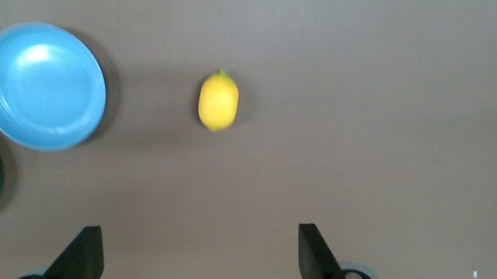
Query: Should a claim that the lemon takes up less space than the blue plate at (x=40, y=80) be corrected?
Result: no
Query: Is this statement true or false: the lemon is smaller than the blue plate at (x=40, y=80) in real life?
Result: true
